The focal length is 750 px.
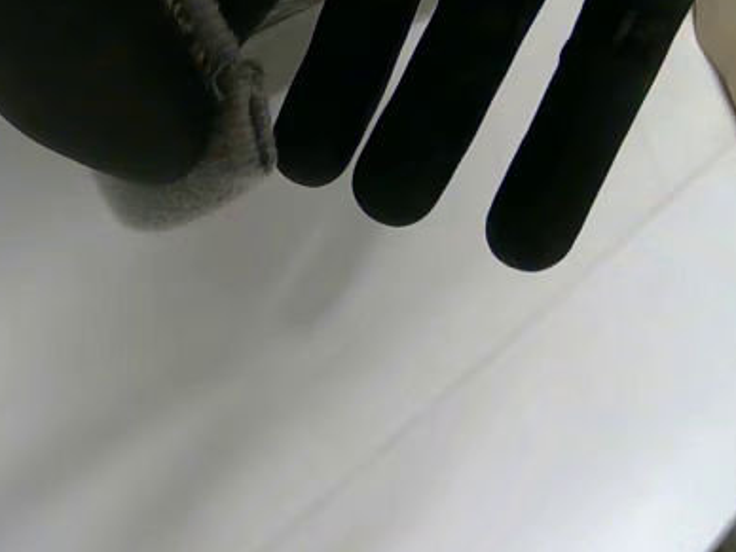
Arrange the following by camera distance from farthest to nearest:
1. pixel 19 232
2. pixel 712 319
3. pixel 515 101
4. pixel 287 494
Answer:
1. pixel 712 319
2. pixel 515 101
3. pixel 287 494
4. pixel 19 232

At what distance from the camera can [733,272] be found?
32.0cm

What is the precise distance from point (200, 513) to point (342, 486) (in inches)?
1.75

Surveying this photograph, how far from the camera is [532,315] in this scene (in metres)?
0.264

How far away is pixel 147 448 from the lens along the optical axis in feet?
0.645

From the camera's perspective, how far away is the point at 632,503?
0.290 meters

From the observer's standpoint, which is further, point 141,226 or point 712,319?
point 712,319

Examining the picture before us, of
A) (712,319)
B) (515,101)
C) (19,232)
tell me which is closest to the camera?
(19,232)

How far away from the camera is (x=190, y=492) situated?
203mm

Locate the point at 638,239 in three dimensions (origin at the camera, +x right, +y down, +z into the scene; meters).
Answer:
(0.101, -0.014, 0.291)

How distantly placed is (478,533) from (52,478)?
0.138 m

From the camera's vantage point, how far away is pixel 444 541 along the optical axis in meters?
0.246

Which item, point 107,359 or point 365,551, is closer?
point 107,359

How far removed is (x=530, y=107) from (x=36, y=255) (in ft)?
0.558

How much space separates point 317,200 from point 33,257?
0.082 metres

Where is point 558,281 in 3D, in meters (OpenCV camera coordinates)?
(0.066, 0.002, 0.270)

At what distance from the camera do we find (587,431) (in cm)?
27.8

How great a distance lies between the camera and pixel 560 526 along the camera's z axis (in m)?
0.271

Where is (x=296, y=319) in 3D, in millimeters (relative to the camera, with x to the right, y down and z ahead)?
(-21, 13, 219)

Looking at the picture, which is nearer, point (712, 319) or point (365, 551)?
point (365, 551)

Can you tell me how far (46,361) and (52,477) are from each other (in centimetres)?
2.9

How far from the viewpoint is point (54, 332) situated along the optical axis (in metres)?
0.185
